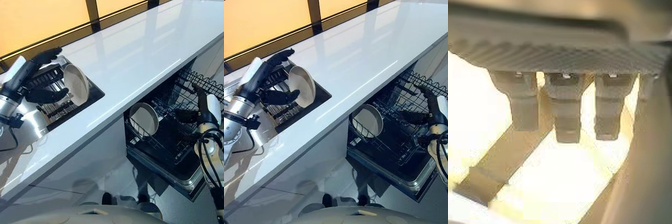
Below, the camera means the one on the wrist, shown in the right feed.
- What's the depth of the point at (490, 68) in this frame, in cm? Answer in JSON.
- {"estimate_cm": 8.1}
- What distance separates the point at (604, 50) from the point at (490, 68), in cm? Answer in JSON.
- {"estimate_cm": 2.9}
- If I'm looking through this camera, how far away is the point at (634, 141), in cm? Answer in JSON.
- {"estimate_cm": 6.6}
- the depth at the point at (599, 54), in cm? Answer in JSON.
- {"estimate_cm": 6.8}
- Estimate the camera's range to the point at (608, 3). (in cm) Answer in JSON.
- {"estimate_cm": 5.5}
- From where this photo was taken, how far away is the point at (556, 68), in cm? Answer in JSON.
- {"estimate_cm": 7.5}
